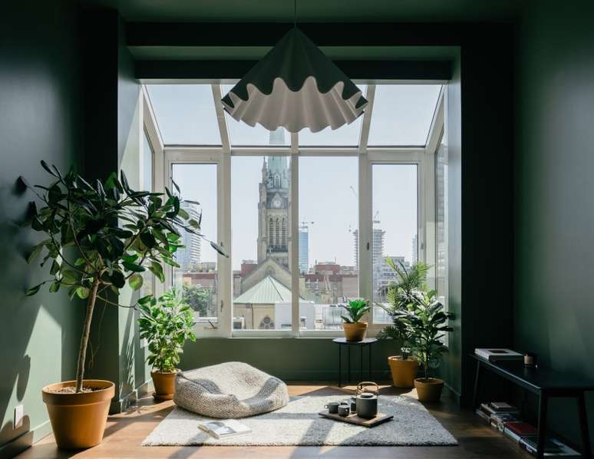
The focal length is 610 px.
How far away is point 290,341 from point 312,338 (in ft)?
0.71

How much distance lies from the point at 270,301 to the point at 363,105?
348 cm

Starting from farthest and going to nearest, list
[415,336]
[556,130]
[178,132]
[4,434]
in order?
[178,132]
[415,336]
[556,130]
[4,434]

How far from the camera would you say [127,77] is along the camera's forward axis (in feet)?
16.1

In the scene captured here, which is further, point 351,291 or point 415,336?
point 351,291

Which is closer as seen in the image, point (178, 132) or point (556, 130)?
point (556, 130)

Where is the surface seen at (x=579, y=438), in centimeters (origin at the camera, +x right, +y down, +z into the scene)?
(165, 122, 354)

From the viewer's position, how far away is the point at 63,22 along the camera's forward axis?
4223 mm

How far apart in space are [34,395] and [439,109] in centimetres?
413

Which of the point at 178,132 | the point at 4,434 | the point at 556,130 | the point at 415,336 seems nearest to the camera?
the point at 4,434

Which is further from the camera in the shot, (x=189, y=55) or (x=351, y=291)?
(x=351, y=291)

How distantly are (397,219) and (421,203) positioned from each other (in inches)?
11.9

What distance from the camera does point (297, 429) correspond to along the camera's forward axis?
13.2 ft

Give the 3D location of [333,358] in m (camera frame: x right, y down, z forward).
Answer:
(0.35, 1.23, 5.81)

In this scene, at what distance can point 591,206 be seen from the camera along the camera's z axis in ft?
11.4

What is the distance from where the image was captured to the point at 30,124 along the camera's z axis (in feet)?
12.0

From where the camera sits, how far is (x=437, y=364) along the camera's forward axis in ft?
16.0

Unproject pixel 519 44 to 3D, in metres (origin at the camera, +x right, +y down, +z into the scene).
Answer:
(1.73, -1.44, 4.72)

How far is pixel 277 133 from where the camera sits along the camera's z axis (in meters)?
6.07

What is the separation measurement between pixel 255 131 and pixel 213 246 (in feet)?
8.88

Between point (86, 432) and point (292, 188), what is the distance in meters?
3.23

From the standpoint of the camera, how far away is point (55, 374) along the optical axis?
4.03m

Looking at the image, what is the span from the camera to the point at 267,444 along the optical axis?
12.3ft
